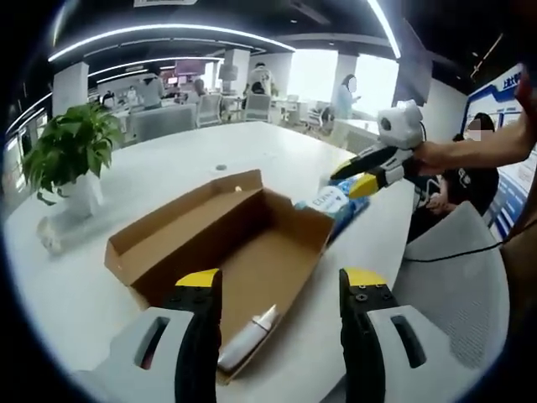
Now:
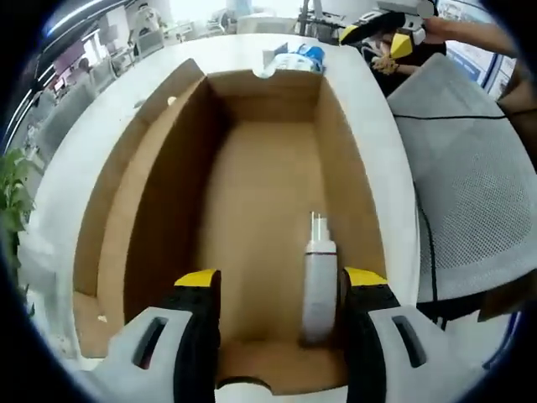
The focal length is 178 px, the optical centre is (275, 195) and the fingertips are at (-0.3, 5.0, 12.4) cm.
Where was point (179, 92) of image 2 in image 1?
[244, 187]
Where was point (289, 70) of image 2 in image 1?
[316, 209]
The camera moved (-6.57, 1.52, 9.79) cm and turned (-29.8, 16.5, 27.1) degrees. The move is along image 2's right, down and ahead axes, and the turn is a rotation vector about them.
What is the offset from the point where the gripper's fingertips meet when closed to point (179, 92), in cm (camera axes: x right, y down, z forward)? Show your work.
Match in image 1: (244, 187)
Lens distortion: too large to triangulate
Depth by eye: about 19.5 cm
Right of the camera: about -13.8 cm
Down from the camera: about -14.6 cm
From the fingertips = (right, down, depth) - fingertips = (-13.8, -14.6, 19.5) - (-0.3, 5.0, 12.4) = (-13.5, -19.6, 7.1) cm
If I closed now, would that point be between the fingertips? no
